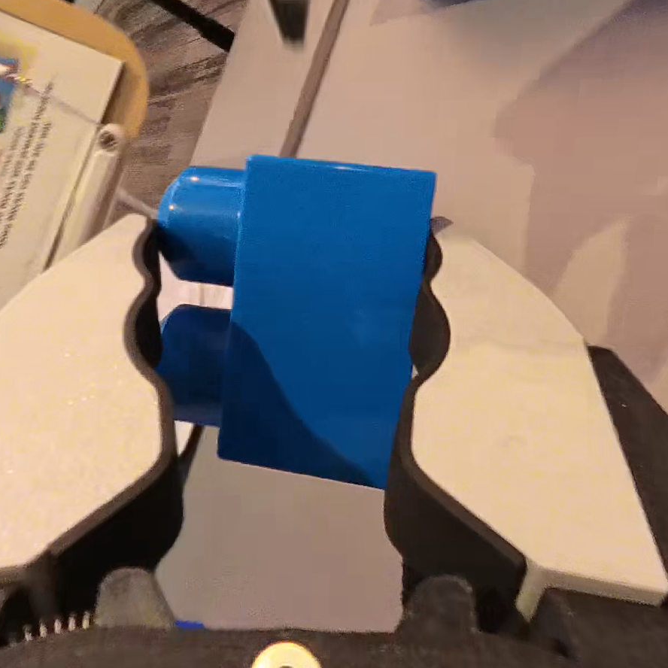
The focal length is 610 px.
**Is the spot at (532, 204) nearer the camera than the spot at (564, 477), or is it the reverse? Answer in a sentence.**
Comparing how far the spot at (532, 204) and the spot at (564, 477) are from the camera, the nearer is the spot at (564, 477).

**Estimate how far from the lens the spot at (607, 585) is. Answer in a sentence.**
In this image, the depth of the spot at (607, 585) is roughly 7 cm.

**what is distance of the spot at (223, 611) to the camera
Answer in a sentence.**
The camera is separated from the spot at (223, 611) by 39 cm.

**Distance between the spot at (223, 611) and the spot at (538, 198) please
Answer in a sentence.**
The spot at (538, 198) lies at a distance from the spot at (223, 611) of about 31 cm.

**Please report the distance between the lens and the spot at (538, 198). Answer in a sentence.**
Relative to the camera, the spot at (538, 198) sits at a depth of 30 cm.

**Say whether the spot at (36, 20) sits closer to the lens than the spot at (187, 346) does. Answer yes or no.**
No.

**How far is the spot at (607, 585) located from the spot at (532, 204)? Answer in a sentence.**
As the crow flies, the spot at (607, 585) to the spot at (532, 204) is 26 cm.

